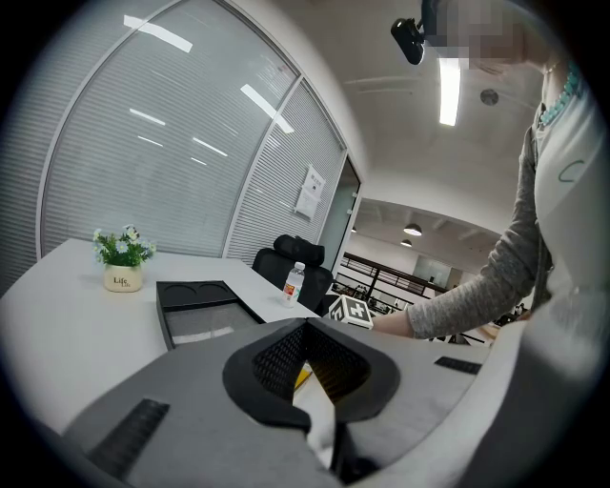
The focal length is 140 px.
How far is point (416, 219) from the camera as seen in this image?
365.9 centimetres

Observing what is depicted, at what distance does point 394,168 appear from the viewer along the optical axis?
2.471 meters

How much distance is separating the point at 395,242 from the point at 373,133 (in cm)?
315.0

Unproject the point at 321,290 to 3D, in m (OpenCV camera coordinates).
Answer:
(0.107, 0.301, 0.929)

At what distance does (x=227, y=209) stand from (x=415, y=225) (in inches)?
176.92

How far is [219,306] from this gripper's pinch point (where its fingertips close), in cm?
32.9

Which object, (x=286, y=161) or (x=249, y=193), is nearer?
(x=249, y=193)

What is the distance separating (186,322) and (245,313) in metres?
0.147

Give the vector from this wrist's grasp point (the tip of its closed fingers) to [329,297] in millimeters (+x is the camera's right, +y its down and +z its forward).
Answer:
(177, 358, 964)

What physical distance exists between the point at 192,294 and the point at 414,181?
339.6 cm

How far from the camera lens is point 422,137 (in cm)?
199.6

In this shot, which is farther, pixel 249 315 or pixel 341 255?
pixel 341 255

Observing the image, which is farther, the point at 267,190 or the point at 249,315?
the point at 267,190

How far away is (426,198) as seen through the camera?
2.129 meters

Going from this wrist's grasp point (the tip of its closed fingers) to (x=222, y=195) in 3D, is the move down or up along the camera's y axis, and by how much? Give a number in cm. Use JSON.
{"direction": "up", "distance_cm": 36.3}

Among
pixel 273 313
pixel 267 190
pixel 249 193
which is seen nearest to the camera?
pixel 273 313

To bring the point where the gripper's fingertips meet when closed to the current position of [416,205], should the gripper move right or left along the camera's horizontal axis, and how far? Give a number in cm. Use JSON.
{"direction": "right", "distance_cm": 204.6}

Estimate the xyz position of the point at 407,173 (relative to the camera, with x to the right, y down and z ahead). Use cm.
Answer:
(203.3, -143.0, 233.8)

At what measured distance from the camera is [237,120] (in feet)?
2.234

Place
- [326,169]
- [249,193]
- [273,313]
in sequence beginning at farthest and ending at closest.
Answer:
[326,169] → [249,193] → [273,313]

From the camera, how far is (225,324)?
270 millimetres

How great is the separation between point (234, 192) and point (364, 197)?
99.77 inches

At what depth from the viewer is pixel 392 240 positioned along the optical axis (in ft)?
13.611

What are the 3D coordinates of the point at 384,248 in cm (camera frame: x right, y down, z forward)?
(254.9, 9.6, 428.9)

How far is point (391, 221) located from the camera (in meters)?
4.161

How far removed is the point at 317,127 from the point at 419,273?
470.1 centimetres

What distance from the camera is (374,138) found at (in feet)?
7.902
